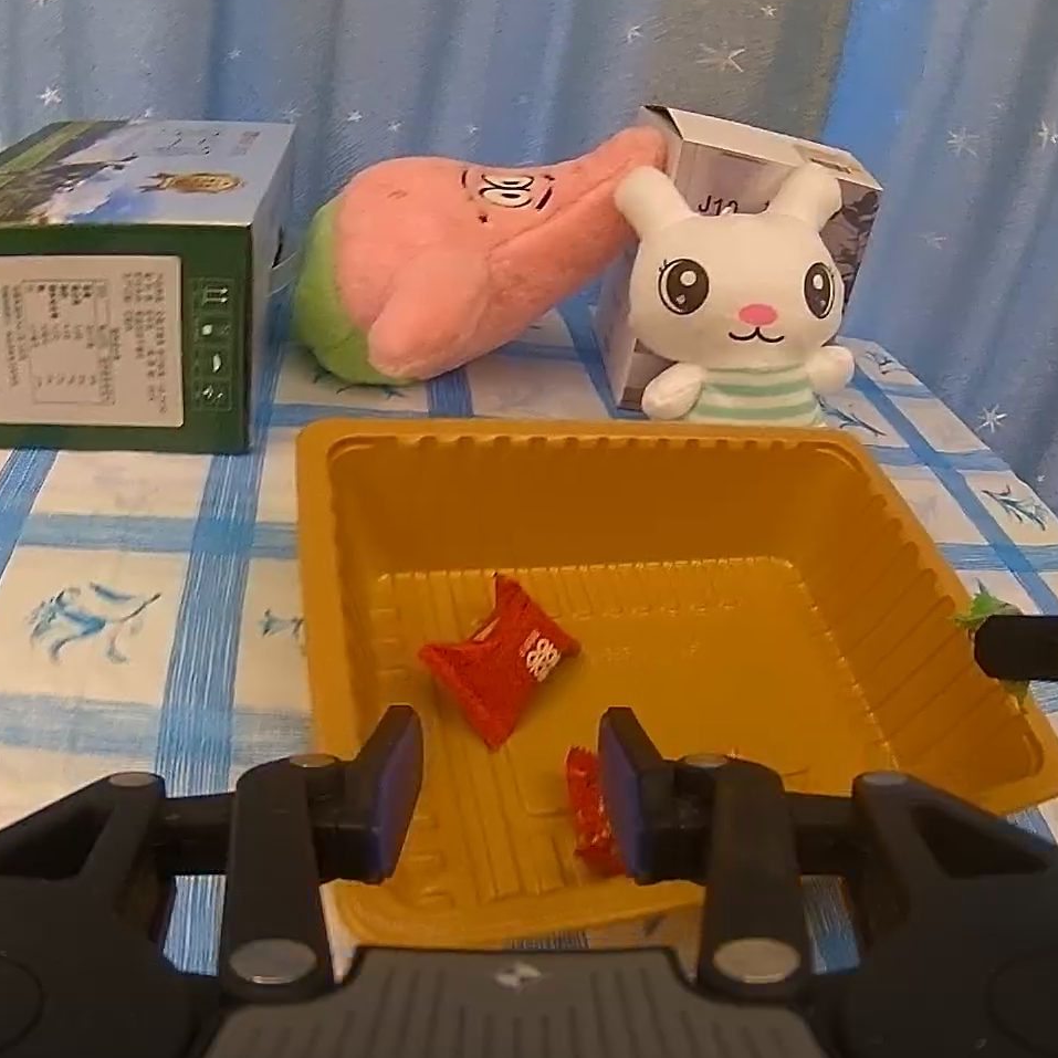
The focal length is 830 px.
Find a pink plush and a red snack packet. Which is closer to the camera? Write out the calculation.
Pink plush: pixel (448, 257), depth ≈ 43.5 cm
Red snack packet: pixel (515, 646), depth ≈ 30.5 cm
Comparison: 30.5 < 43.5
Closer to the camera: red snack packet
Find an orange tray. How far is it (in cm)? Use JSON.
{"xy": [749, 586], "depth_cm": 39.2}
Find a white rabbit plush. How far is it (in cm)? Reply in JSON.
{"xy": [736, 296], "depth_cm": 40.0}
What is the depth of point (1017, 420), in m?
0.740
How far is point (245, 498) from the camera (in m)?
0.390
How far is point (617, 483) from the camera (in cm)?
36.4
